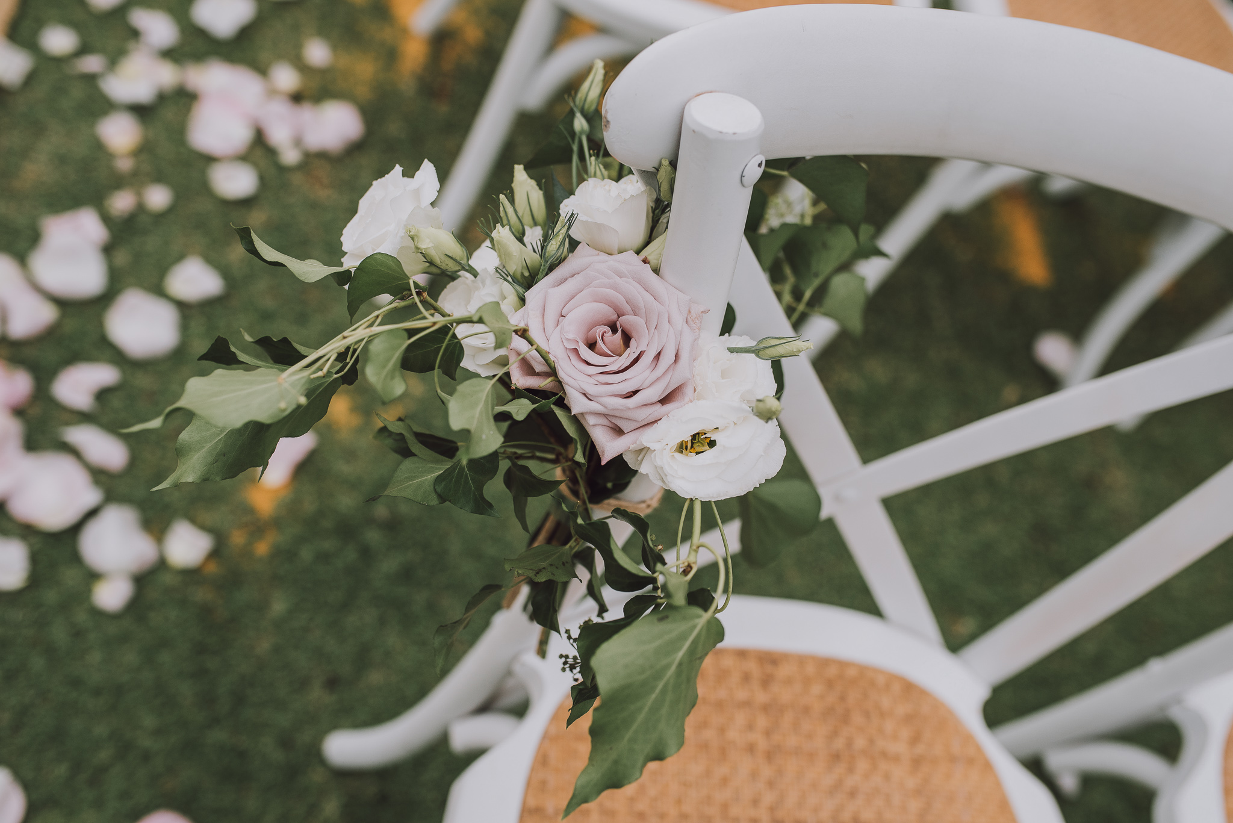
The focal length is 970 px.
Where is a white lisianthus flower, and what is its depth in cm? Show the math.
Location: (709, 451)
Edge pixels: (624, 454), (785, 447)
Size in the image = √((785 - 624)² + (454 - 447)²) = 161 px
Real size ≈ 6.1 cm
Distance = focal length × real size / size in the image = 970 × 6.1 / 161 = 36.8 cm
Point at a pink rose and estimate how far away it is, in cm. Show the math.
Location: (610, 343)
Edge pixels: (566, 262), (652, 422)
Size in the image = √((652 - 566)² + (422 - 262)²) = 182 px
Real size ≈ 6.9 cm
Distance = focal length × real size / size in the image = 970 × 6.9 / 182 = 36.8 cm
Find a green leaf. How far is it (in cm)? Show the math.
Location: (644, 695)
Edge pixels: (568, 813), (690, 606)
Size in the image = √((690 - 568)² + (813 - 606)²) = 240 px
Real size ≈ 9.0 cm
Distance = focal length × real size / size in the image = 970 × 9.0 / 240 = 36.4 cm
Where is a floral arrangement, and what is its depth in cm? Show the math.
Location: (561, 400)
Edge pixels: (247, 227), (789, 536)
Size in the image = √((789 - 247)² + (536 - 227)²) = 624 px
Real size ≈ 24.4 cm
Distance = focal length × real size / size in the image = 970 × 24.4 / 624 = 37.9 cm
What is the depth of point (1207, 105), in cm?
41.4
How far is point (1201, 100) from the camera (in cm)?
41.4
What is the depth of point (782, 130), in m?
0.390
